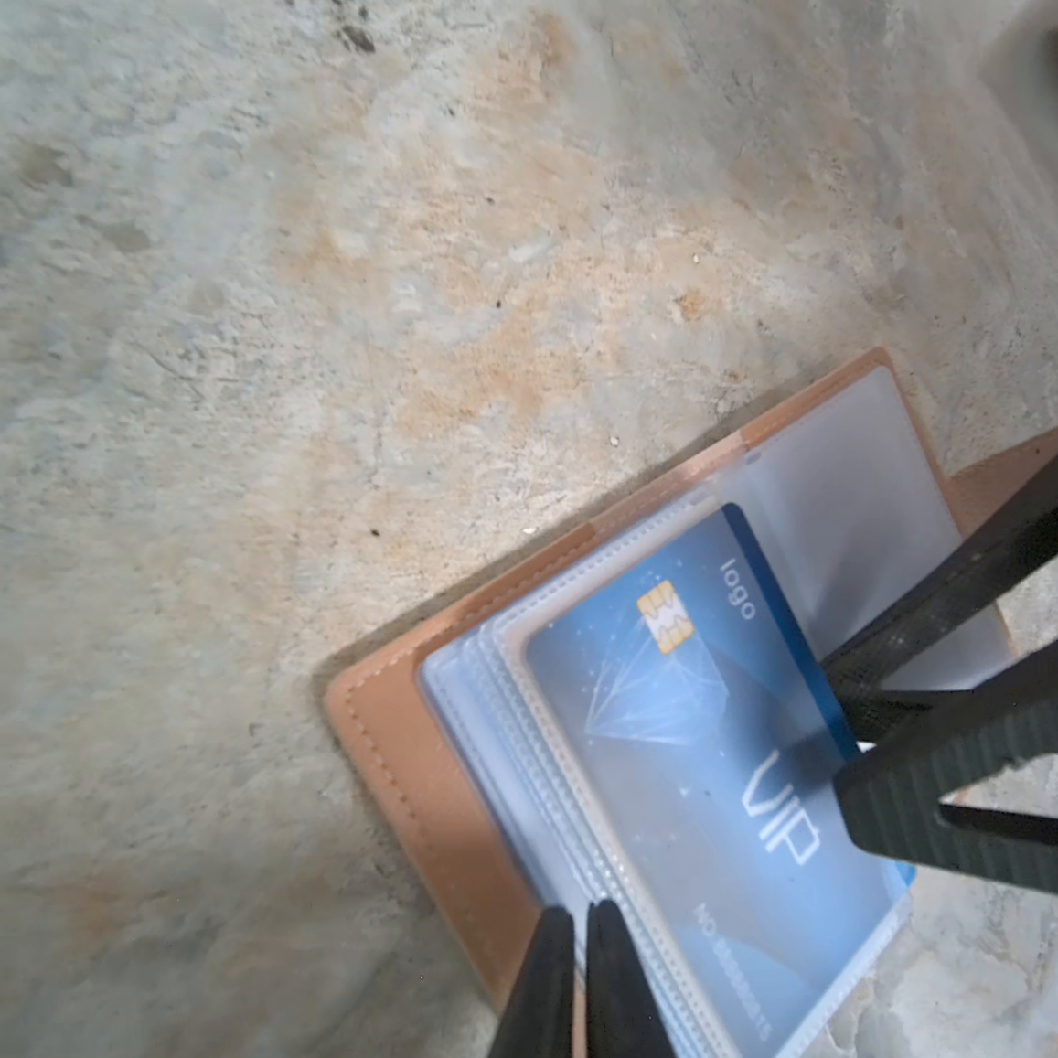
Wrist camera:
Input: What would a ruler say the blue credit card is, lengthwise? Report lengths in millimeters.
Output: 81
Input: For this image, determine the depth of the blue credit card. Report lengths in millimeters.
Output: 109
